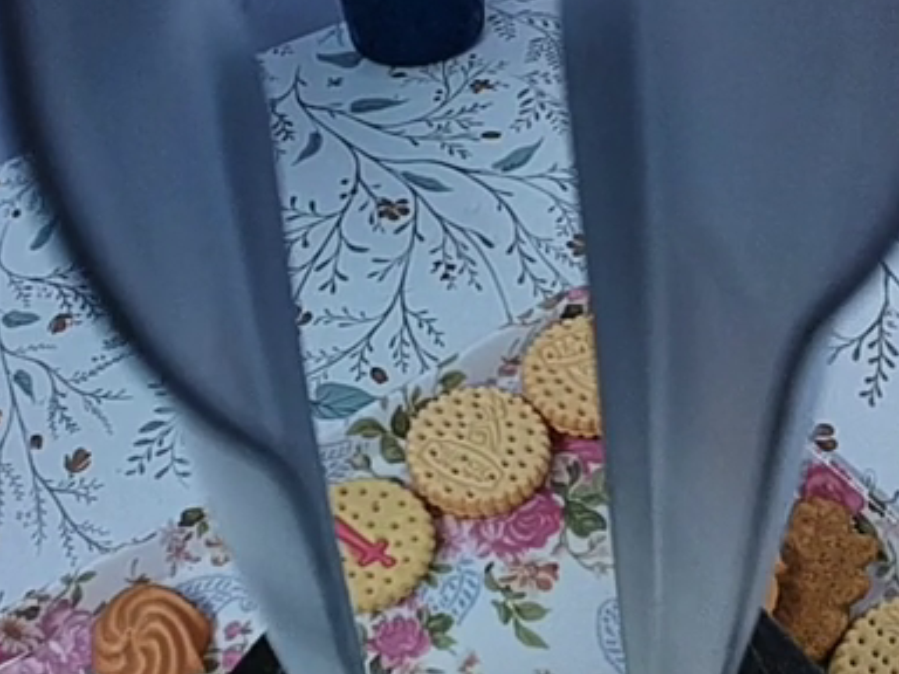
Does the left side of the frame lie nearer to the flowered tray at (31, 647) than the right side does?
Yes
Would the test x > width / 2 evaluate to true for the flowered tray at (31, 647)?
No
